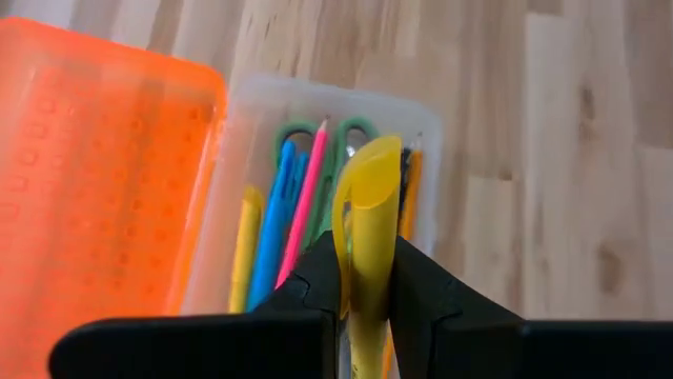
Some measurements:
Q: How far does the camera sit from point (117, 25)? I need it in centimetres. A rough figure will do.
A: 24 centimetres
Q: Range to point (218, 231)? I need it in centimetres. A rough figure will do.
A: 21 centimetres
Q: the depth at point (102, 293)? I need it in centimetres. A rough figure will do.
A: 21 centimetres
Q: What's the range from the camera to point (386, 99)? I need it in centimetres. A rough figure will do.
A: 25 centimetres
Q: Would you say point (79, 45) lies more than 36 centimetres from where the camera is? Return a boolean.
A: false
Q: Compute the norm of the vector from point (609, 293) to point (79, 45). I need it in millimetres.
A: 394 millimetres
